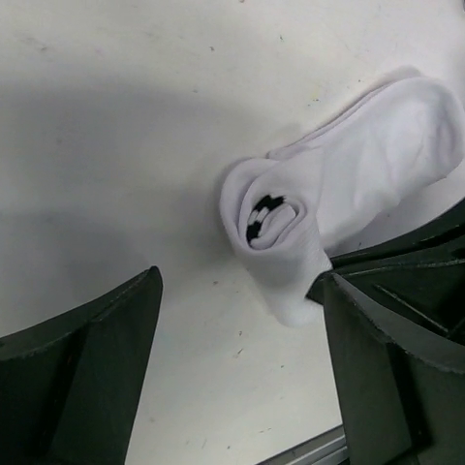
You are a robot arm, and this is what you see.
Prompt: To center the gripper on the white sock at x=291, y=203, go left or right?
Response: right

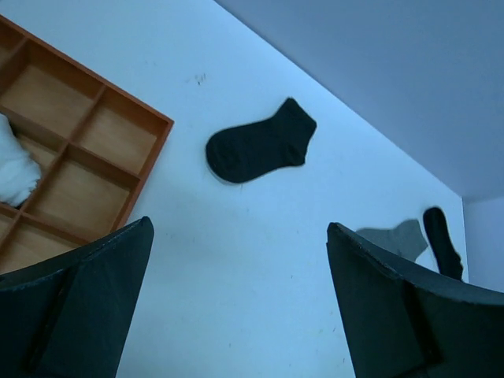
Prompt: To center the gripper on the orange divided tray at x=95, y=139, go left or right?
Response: left

